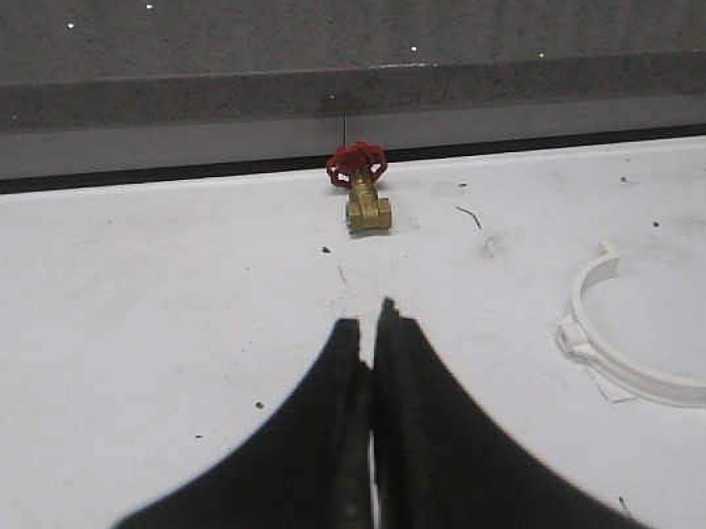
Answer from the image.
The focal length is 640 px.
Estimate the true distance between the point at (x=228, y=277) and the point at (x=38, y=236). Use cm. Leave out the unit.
15.6
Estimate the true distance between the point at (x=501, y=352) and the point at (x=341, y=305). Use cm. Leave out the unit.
11.3
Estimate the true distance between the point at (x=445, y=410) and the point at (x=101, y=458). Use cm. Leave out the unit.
32.4
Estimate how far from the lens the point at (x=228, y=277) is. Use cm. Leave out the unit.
47.1
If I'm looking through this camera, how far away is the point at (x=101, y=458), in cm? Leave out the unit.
36.4
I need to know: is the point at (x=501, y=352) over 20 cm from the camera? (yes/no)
yes
